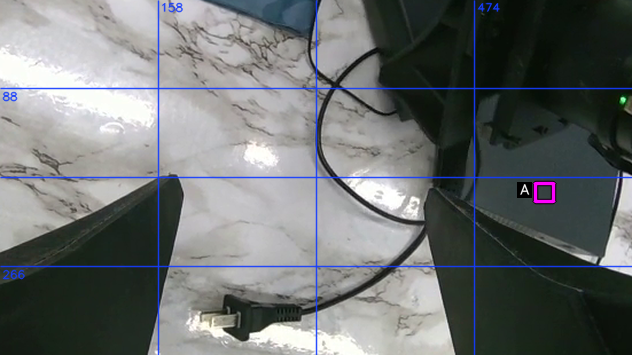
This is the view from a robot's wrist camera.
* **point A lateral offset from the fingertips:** Right: 7 inches
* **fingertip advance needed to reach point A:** 4 inches
